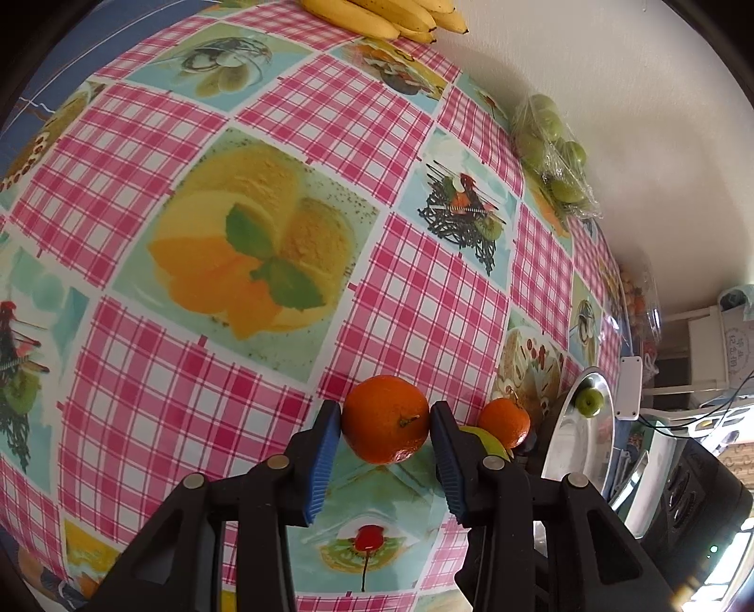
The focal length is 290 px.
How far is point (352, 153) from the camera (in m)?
0.168
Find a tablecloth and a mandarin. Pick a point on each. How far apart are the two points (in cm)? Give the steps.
Tablecloth: at (424, 306), depth ≈ 18.2 cm
Mandarin: at (385, 419), depth ≈ 11.2 cm
Difference in the image plane ≈ 5.7 cm
Depth difference = 18.2 - 11.2 = 7.0 cm
Straight-line distance = √(difference in the image plane² + depth difference²) = √(5.7² + 7.0²) = 9.0 cm
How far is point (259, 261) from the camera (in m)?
0.134
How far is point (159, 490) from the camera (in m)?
0.093
